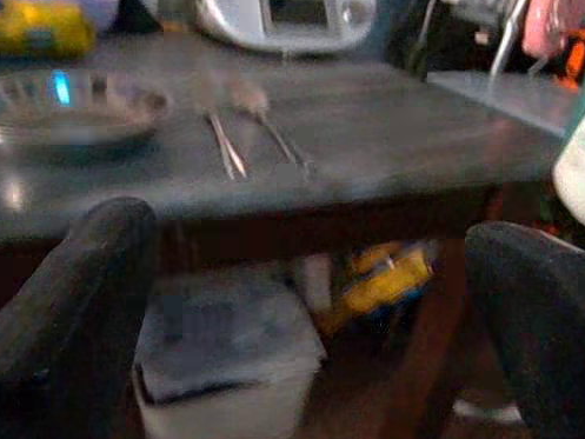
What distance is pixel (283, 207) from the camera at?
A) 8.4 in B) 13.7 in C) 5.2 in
B
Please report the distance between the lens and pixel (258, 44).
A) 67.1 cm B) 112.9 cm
A
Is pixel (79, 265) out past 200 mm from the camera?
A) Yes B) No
B
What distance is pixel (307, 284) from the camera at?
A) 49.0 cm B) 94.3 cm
B
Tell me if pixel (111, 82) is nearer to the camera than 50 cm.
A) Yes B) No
A
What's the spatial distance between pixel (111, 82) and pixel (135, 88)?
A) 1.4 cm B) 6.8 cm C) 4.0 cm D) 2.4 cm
D
